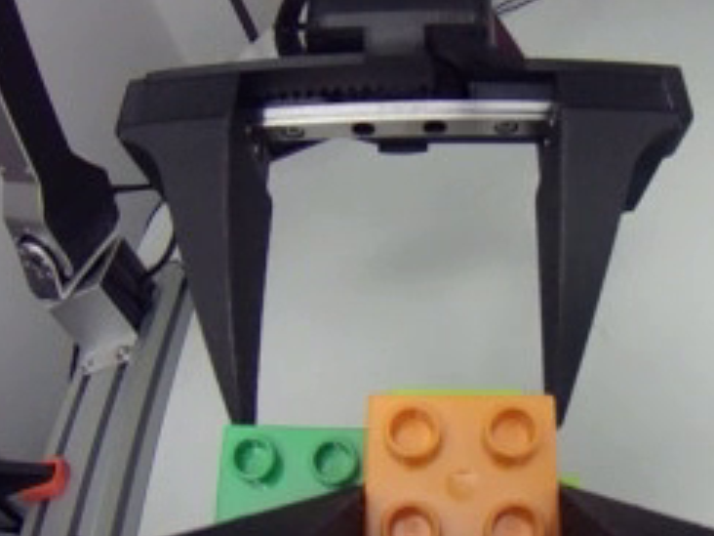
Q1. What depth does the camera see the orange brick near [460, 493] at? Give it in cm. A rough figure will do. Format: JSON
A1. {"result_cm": 10}

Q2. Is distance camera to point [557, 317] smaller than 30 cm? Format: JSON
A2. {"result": true}

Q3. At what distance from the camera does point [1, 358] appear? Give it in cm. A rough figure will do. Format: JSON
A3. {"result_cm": 152}

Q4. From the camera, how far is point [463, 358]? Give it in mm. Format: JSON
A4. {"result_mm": 400}

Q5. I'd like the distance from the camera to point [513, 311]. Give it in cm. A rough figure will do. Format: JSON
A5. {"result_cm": 41}

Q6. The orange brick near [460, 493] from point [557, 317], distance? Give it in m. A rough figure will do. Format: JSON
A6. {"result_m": 0.06}

